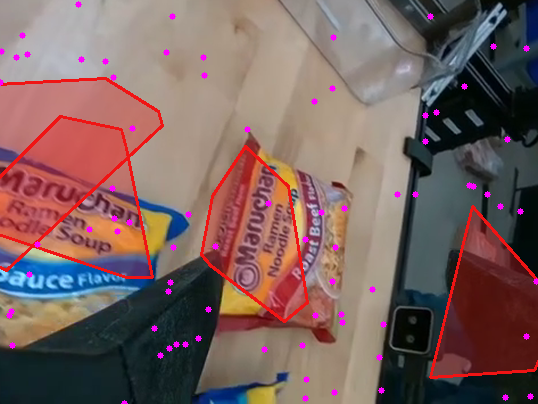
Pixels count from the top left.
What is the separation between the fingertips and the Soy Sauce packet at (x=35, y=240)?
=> 16.6 cm
